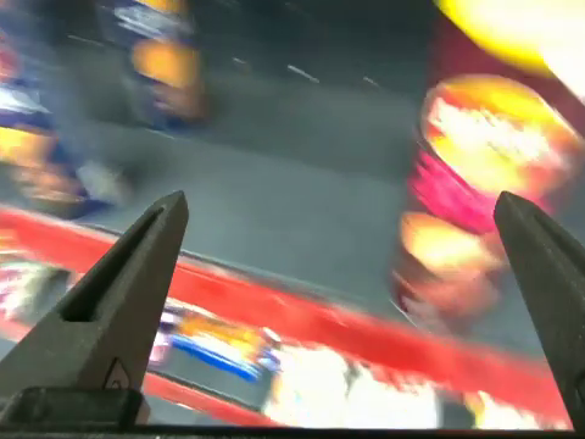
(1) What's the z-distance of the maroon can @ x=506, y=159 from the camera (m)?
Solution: 0.161
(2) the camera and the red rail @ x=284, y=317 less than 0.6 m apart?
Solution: yes
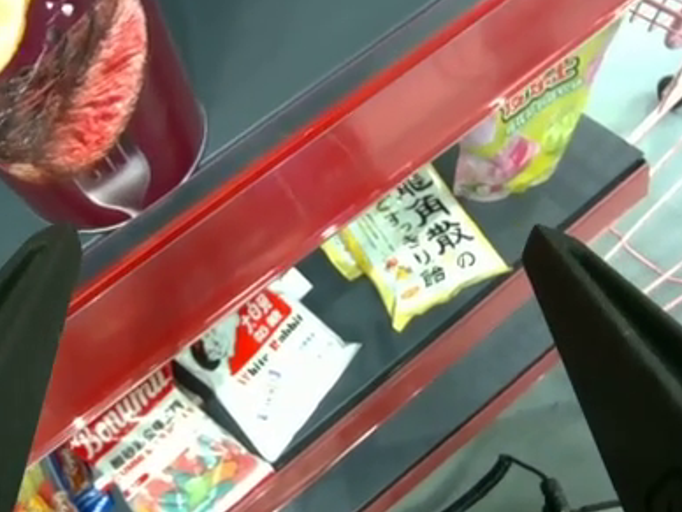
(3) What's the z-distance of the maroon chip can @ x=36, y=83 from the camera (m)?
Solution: 0.119
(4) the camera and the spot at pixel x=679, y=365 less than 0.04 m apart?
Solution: no
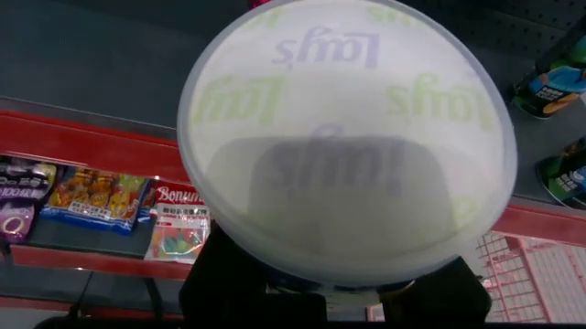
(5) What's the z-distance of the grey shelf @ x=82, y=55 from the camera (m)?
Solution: 0.278
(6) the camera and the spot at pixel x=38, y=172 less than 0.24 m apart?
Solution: no
